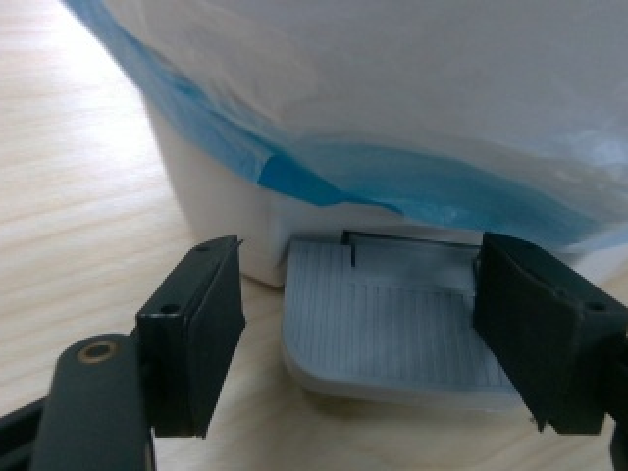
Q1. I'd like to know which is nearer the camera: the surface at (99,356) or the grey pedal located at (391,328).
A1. The surface at (99,356), it seems.

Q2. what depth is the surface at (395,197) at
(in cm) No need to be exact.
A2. It's about 11 centimetres away.

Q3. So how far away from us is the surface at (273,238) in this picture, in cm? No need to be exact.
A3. Its depth is about 11 centimetres.

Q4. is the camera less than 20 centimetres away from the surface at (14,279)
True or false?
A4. true

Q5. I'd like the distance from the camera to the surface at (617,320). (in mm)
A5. The depth is 66 millimetres.

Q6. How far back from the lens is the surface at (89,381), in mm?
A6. Estimated at 59 millimetres.

